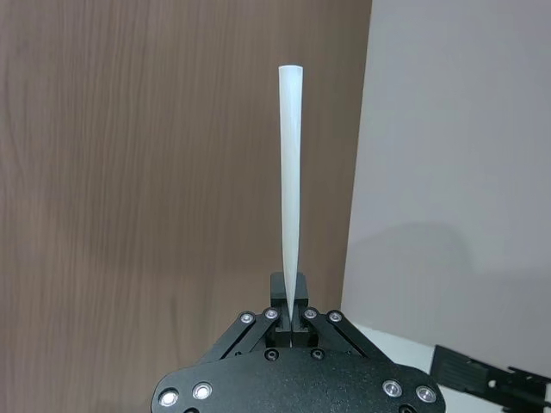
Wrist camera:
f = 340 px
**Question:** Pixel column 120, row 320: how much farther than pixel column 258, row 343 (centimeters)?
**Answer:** 17.9 cm.

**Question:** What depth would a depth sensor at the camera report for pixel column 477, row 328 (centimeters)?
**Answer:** 65.9 cm.

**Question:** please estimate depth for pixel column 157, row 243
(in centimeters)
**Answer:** 34.6 cm.

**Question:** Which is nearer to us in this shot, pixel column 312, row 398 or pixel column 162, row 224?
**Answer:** Pixel column 312, row 398.

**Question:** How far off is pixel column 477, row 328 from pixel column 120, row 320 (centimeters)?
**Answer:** 65.3 cm.

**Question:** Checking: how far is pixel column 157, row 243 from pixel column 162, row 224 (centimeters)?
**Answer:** 2.0 cm.

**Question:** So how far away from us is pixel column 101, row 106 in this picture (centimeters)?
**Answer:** 28.1 cm.

